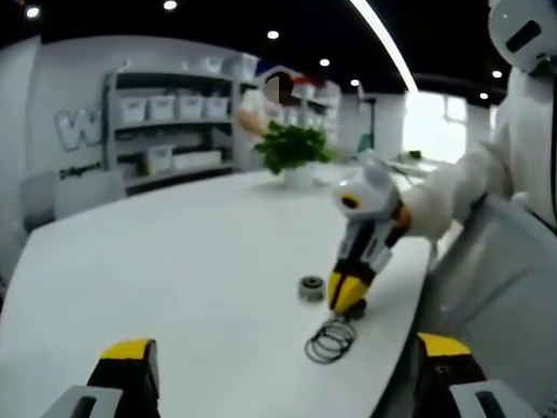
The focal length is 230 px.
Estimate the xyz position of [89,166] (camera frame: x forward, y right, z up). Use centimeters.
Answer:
(187.7, -206.9, 53.8)

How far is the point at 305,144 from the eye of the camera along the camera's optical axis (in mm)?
924

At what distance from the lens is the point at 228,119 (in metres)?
2.470

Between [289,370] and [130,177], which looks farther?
[130,177]

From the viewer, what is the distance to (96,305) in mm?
257

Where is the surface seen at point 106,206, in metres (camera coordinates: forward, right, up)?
(0.844, -0.793, 0.036)

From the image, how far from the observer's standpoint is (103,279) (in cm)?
32.6

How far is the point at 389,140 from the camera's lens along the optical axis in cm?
459.0

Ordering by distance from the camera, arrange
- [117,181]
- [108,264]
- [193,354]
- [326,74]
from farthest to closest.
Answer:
[326,74] → [117,181] → [108,264] → [193,354]

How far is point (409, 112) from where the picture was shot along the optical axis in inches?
165.14

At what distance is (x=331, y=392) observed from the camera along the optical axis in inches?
6.42

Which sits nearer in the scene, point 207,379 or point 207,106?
point 207,379

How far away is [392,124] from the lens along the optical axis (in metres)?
4.486

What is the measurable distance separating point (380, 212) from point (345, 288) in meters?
0.102

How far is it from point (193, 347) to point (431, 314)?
1.110ft

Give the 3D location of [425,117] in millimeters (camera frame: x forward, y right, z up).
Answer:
(4003, 3152, 2083)

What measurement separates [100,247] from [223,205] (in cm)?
43.2

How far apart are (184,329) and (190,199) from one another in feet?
2.259

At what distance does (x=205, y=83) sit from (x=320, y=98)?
2408mm

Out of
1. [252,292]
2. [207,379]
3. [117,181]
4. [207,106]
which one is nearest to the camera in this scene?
[207,379]

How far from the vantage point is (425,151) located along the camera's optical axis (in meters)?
4.113

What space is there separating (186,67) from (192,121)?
2.264ft

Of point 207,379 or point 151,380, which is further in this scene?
point 207,379
